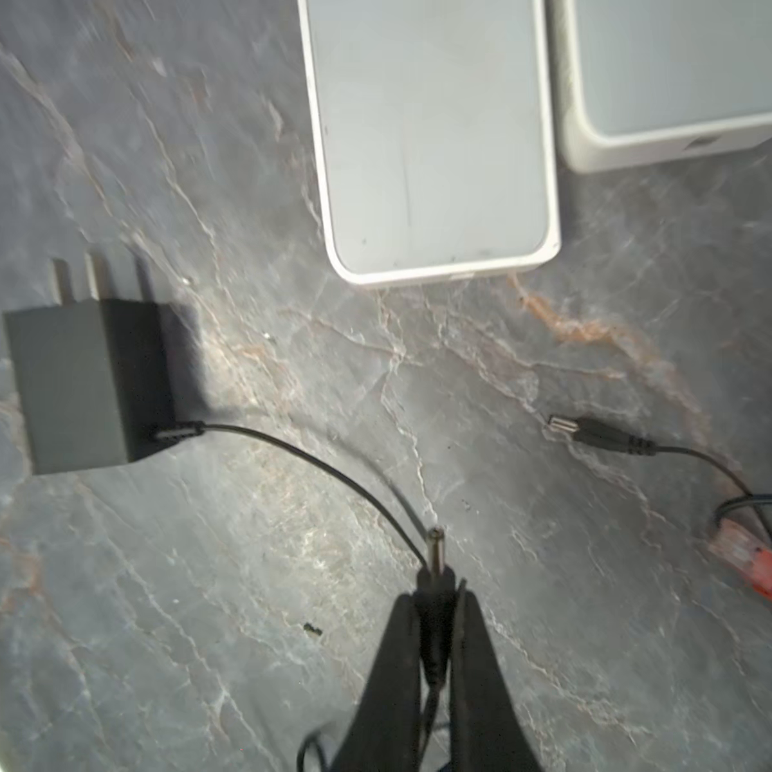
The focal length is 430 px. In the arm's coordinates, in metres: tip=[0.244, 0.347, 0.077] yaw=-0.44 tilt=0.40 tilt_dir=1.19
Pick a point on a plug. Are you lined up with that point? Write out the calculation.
Plug: at (91, 374)
Going straight down, the gripper lands at: (429, 505)
Error right in the image ≈ -0.104 m
Error up in the image ≈ 0.047 m
Image right, in the arm's axes = (cos(yaw), sin(yaw)) = (cos(-0.44), sin(-0.44)) = (0.905, -0.426)
Image up, in the arm's axes = (-sin(yaw), cos(yaw)) = (0.426, 0.905)
Move = error right * image right + error up * image up = -0.104 * (0.905, -0.426) + 0.047 * (0.426, 0.905) = (-0.074, 0.087) m
Target = tip + move = (0.244, 0.347) + (-0.074, 0.087) = (0.170, 0.434) m
Distance to move = sqrt((-0.074)^2 + 0.087^2) = 0.114 m
Lined up (within 0.02 m)? 0.114 >= 0.02, so no
